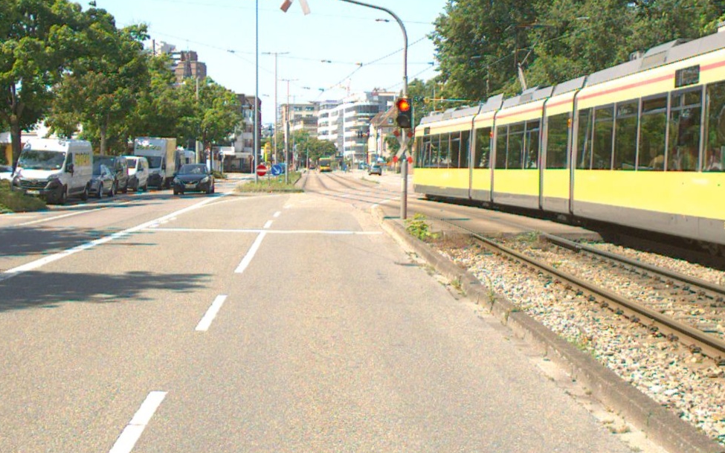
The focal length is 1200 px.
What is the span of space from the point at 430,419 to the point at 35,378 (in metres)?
2.99

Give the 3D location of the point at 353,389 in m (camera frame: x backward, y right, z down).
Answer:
(-8.37, -0.06, 1.07)

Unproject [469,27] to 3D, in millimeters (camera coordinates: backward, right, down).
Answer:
(-75443, 6765, -11968)

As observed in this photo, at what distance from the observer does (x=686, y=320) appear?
41.4 ft

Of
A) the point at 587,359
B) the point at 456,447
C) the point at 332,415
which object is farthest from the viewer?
the point at 587,359

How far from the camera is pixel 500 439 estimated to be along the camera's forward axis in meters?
6.91

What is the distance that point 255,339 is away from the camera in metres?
10.7

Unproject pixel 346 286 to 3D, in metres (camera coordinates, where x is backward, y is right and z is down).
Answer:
(-15.50, -0.21, 0.74)

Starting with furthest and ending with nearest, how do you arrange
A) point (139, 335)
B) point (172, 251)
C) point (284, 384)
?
point (172, 251)
point (139, 335)
point (284, 384)

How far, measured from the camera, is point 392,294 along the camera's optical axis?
49.7ft

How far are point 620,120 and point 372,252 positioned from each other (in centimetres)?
553

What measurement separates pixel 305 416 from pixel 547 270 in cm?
1044

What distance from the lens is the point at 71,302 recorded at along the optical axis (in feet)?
43.2

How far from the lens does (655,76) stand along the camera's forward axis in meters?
20.9

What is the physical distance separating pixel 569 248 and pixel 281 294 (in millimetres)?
9487

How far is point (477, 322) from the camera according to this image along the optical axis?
12.4 meters

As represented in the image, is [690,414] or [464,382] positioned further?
[464,382]

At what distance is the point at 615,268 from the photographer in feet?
61.4

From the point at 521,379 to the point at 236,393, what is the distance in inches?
86.7

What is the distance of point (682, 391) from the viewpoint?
856cm

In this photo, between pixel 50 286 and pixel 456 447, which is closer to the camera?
pixel 456 447

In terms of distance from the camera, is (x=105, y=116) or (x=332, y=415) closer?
(x=332, y=415)

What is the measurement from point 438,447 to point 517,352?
3712mm
